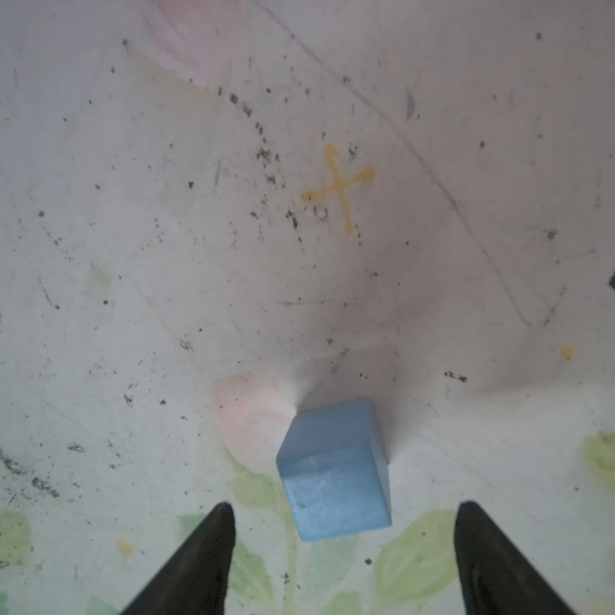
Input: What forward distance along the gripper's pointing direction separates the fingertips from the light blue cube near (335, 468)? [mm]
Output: 14mm
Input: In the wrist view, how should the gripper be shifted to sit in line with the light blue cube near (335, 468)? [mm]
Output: left by 2mm, then up by 4mm
